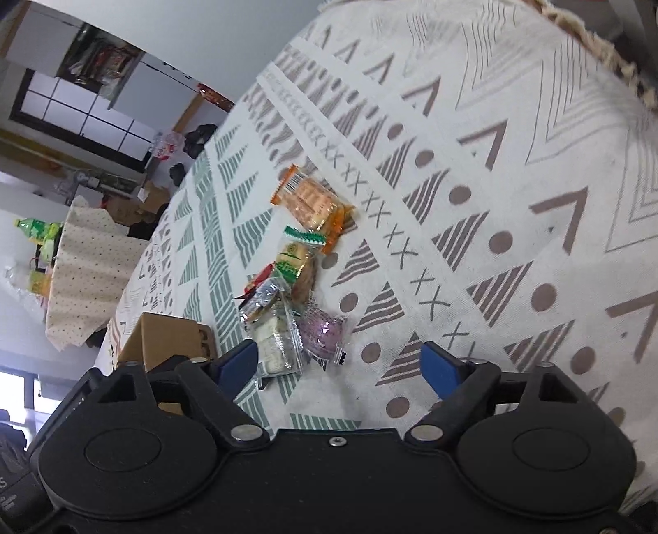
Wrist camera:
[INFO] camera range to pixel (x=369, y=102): 11 inches
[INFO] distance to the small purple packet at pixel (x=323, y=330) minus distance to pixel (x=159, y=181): -79 inches
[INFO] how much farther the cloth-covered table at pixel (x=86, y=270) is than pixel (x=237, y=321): 17 inches
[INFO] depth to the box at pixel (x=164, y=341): 12 inches
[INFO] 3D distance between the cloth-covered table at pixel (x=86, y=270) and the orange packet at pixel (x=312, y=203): 38 inches
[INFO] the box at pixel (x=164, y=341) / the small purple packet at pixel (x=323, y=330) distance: 8 inches
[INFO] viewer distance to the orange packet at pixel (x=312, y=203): 11 inches
